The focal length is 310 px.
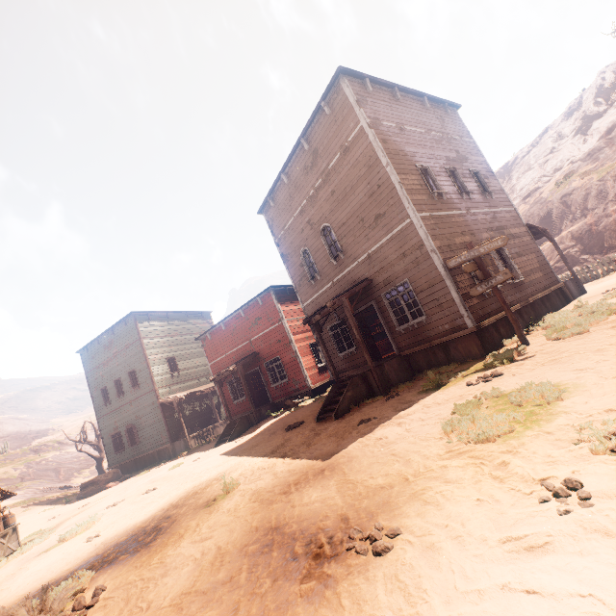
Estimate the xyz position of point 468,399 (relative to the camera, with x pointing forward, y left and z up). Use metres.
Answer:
(5.77, -3.00, -1.72)

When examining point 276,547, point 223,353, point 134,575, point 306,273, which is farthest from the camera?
point 223,353

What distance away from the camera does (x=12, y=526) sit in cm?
1091

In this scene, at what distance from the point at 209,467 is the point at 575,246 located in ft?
85.8

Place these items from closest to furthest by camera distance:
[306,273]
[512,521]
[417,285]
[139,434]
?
[512,521]
[417,285]
[306,273]
[139,434]

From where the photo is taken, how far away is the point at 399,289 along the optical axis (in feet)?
37.6

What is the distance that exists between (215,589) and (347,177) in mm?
12236

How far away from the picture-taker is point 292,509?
450 centimetres

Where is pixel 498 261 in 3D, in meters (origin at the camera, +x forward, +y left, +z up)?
(11.62, -7.17, 1.76)

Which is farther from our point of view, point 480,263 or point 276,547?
point 480,263

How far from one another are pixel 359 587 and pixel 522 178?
169 feet

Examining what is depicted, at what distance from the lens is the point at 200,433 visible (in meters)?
22.2

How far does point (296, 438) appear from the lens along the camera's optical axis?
935 cm

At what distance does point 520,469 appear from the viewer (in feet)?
10.3

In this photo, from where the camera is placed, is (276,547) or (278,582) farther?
(276,547)

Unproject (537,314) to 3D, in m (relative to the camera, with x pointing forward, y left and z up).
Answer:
(11.93, -8.89, -0.24)

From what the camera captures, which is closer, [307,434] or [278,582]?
[278,582]

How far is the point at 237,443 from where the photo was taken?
14188 millimetres

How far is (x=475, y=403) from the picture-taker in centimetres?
550

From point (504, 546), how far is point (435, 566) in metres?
0.54

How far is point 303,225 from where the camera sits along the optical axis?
49.0 feet

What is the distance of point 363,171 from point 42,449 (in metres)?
56.3

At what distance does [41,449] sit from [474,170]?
59.7 metres
